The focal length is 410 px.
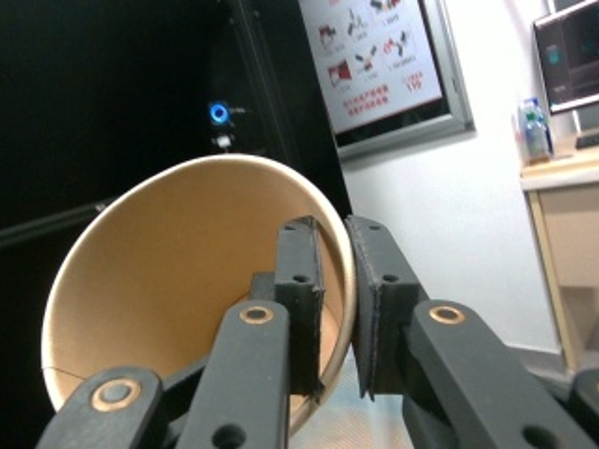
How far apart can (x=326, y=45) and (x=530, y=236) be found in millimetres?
1040

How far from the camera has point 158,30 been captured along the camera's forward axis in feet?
4.429

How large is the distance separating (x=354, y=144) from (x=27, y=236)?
1.200 meters

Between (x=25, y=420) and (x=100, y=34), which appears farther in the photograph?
(x=100, y=34)

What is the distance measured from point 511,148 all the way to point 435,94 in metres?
0.312

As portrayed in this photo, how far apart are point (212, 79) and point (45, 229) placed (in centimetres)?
76.2

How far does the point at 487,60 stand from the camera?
50.34 inches

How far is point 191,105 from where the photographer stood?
4.671ft

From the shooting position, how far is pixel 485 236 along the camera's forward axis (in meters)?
1.471

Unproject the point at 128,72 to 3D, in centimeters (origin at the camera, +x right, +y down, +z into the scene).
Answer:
(-54.6, -48.6, 128.2)

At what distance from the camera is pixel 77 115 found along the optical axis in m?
1.176

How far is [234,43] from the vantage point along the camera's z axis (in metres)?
1.537

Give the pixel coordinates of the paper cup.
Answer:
(171,281)

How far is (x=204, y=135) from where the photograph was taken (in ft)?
4.759

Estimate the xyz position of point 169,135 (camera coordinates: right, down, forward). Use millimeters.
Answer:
(-439, -300, 1364)

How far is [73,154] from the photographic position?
116.4cm

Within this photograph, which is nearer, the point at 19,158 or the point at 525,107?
the point at 19,158
